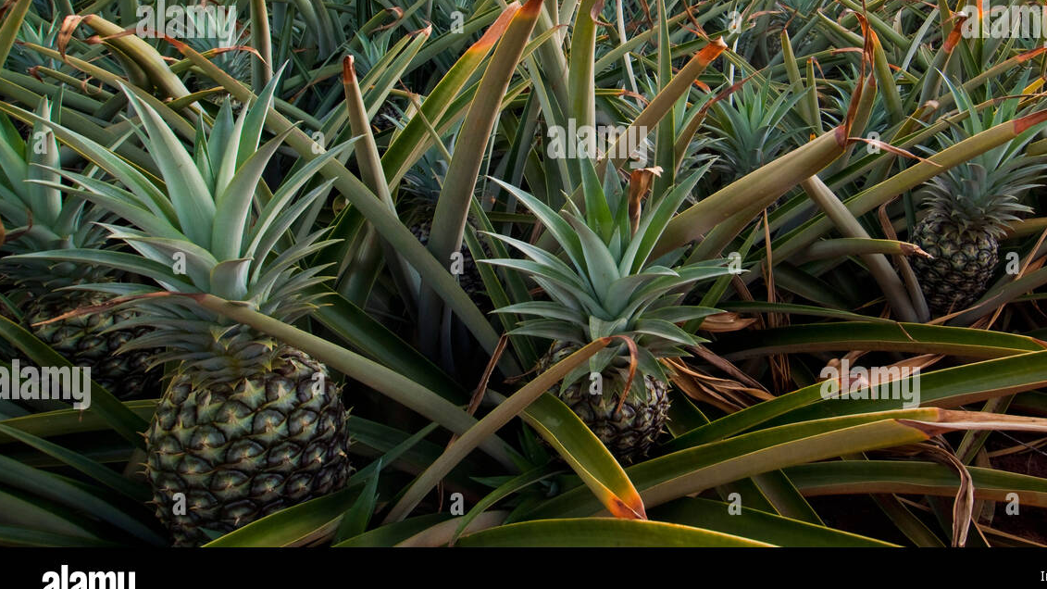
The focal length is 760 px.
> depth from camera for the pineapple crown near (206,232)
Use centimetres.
49.6
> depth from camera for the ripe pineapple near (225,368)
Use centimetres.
52.1
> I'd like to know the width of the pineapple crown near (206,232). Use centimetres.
20.1
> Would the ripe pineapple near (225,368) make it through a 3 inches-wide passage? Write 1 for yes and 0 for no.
0
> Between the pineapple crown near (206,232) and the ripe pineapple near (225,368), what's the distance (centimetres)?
9.7
